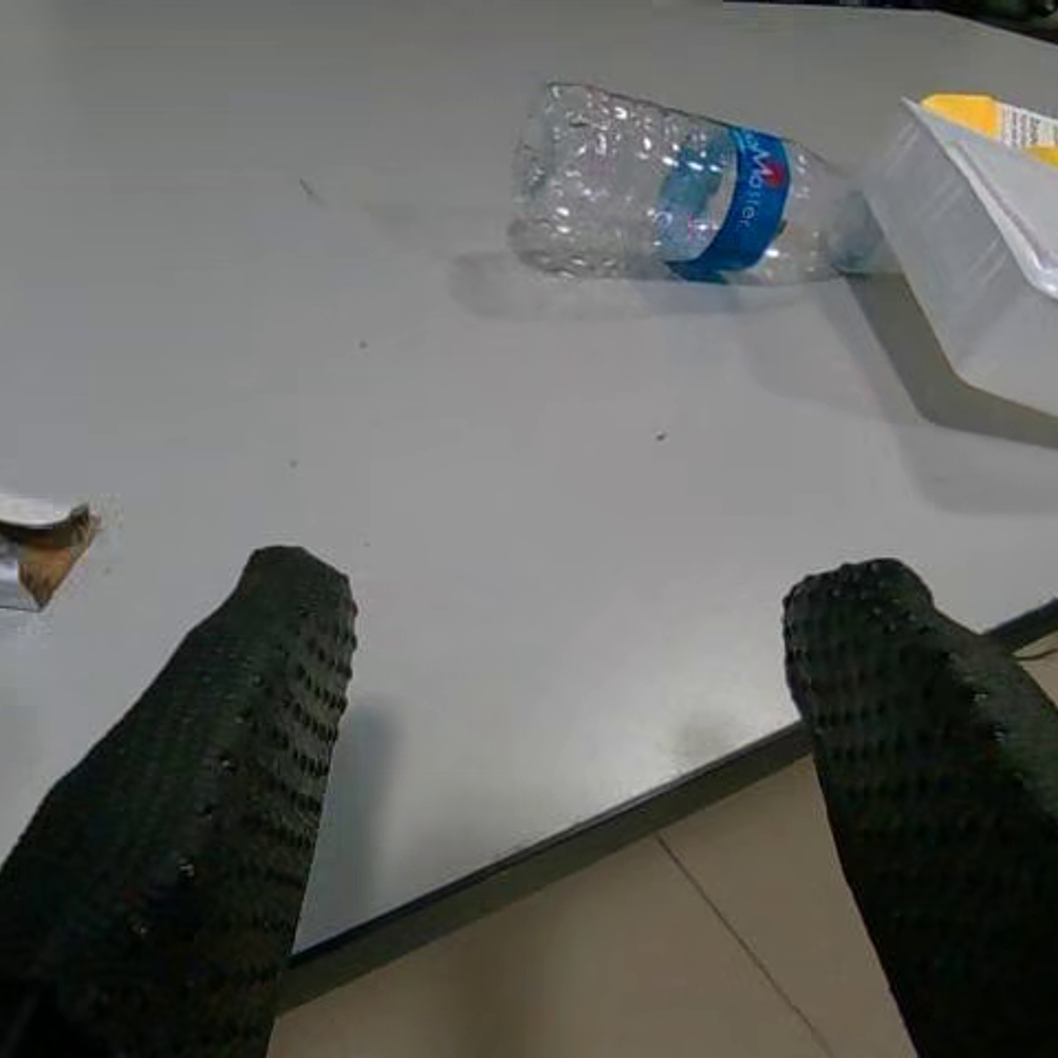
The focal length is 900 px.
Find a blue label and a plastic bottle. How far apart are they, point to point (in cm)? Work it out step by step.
Blue label: at (748, 230), depth ≈ 30.9 cm
Plastic bottle: at (631, 186), depth ≈ 30.0 cm
Difference in the image plane ≈ 4.3 cm
Depth difference = 30.9 - 30.0 = 0.9 cm
Total distance = √(difference in the image plane² + depth difference²) = √(4.3² + 0.9²) = 4.4 cm
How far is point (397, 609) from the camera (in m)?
0.18
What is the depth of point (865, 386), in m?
0.28
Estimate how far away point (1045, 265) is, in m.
0.25
